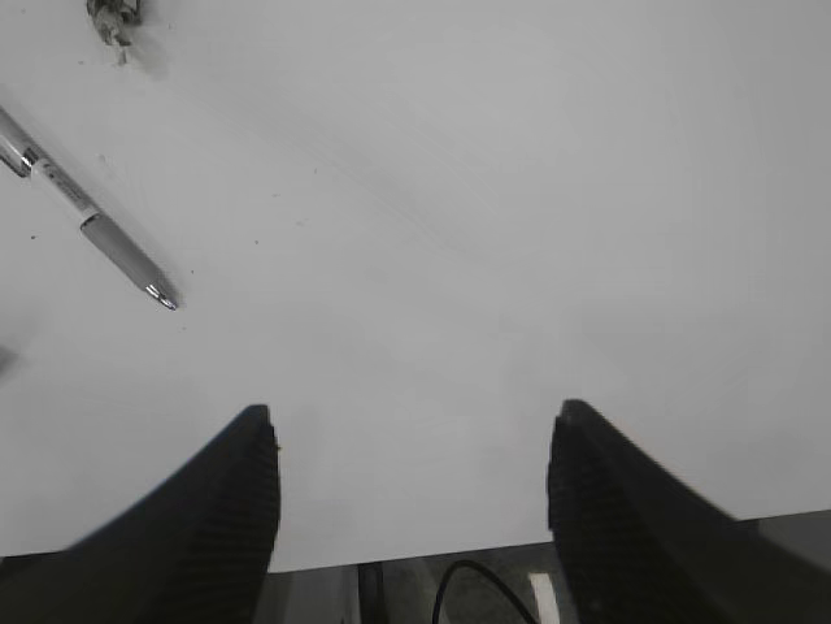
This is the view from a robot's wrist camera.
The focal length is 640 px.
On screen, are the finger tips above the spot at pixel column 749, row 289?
no
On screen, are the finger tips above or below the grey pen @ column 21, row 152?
below
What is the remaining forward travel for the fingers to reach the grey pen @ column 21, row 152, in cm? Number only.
19.5
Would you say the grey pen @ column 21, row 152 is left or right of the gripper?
left
